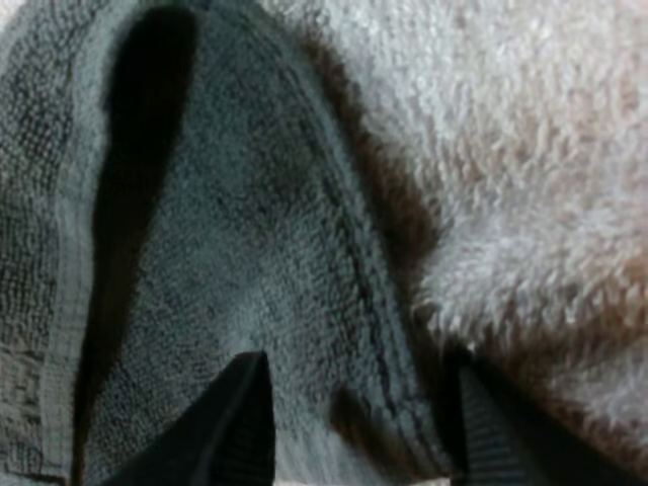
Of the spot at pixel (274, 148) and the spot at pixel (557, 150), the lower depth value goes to the spot at pixel (557, 150).
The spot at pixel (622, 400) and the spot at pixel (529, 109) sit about 48 mm from each other.
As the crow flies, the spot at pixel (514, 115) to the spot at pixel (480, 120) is 6 mm.
